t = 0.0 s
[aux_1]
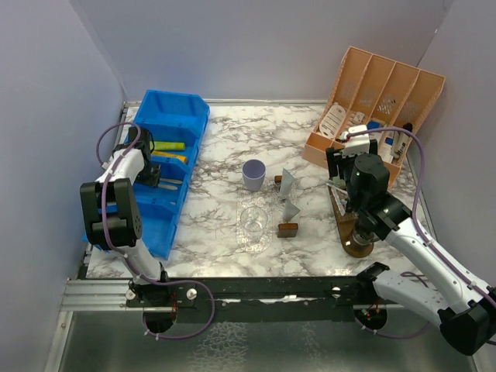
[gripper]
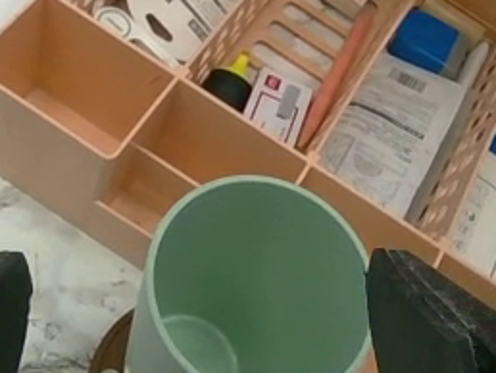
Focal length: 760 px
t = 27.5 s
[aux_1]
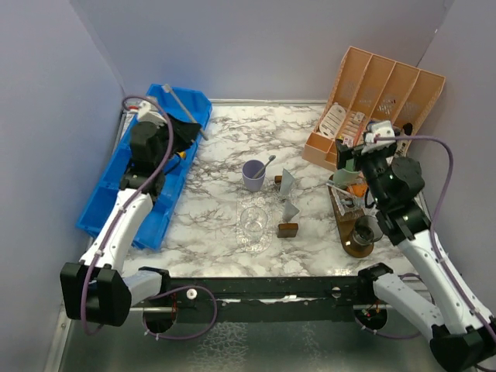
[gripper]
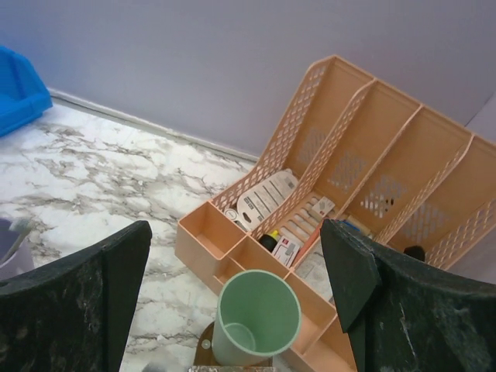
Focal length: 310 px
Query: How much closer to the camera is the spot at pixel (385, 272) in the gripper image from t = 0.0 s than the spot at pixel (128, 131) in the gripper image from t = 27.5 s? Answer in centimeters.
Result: 52.3 cm
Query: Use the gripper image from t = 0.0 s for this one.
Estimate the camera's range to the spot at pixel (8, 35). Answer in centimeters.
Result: 37.0 cm
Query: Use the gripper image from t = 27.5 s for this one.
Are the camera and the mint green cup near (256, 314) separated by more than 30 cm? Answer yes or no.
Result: yes
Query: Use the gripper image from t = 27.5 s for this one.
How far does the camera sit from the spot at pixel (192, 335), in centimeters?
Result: 41.7 cm
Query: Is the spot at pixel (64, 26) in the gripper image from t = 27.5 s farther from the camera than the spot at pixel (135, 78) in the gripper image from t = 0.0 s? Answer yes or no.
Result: yes
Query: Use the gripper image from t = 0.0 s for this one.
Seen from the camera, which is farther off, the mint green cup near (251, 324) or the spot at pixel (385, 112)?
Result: the spot at pixel (385, 112)
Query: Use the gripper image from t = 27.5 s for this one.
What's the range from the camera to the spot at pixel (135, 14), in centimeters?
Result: 54.2 cm
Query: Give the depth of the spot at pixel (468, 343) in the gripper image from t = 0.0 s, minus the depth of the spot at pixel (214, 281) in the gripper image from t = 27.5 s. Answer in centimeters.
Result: -35.1 cm
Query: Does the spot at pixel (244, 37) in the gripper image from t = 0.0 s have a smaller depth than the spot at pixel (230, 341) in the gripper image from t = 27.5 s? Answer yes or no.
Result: no
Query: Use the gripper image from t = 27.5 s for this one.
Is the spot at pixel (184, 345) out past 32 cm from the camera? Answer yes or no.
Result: yes
